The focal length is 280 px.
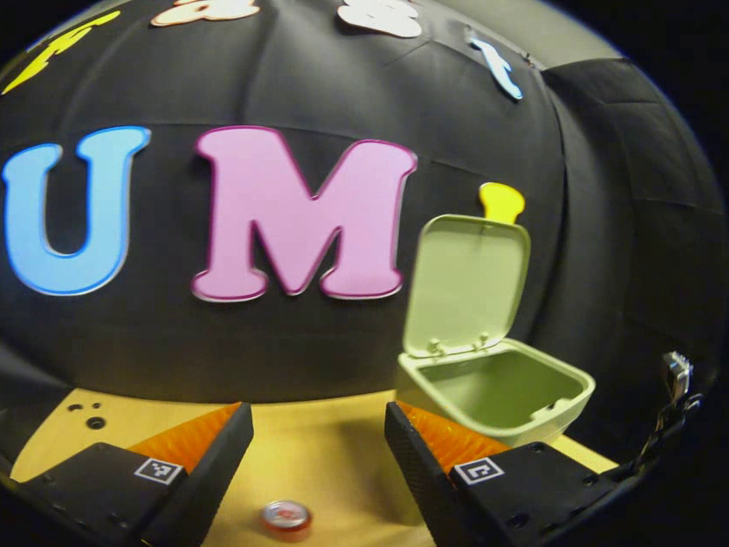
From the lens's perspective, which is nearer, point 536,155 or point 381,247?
point 381,247

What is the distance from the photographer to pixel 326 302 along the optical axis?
463mm

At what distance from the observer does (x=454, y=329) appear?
0.34m

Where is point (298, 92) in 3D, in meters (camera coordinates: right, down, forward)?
(-0.094, -0.348, 0.364)

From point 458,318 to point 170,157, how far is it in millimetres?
492

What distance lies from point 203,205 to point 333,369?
1.367 ft

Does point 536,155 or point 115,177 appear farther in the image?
point 536,155

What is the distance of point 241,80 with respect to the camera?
12.61 inches

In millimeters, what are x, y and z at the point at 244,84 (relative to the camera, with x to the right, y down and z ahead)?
(-178, -364, 325)

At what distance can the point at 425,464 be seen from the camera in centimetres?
8.2

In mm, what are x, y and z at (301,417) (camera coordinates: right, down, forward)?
(-125, 351, 506)

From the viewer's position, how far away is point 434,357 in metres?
0.33

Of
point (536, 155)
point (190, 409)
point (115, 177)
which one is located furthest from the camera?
point (536, 155)

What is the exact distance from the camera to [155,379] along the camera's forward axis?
1.245 feet

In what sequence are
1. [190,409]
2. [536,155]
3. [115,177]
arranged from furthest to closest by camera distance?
[536,155], [190,409], [115,177]

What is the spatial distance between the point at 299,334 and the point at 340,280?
0.13m

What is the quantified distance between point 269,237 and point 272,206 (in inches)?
2.10

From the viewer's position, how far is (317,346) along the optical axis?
484 mm

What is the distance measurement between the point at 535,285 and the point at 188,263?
2.709 feet

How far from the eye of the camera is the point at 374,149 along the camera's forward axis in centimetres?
43.1

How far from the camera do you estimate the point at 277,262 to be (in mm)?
412

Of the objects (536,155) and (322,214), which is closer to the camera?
(322,214)

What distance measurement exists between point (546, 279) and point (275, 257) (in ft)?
2.46
